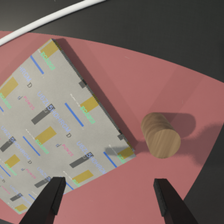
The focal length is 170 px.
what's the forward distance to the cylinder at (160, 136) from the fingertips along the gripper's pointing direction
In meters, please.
0.018 meters
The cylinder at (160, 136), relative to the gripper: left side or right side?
right
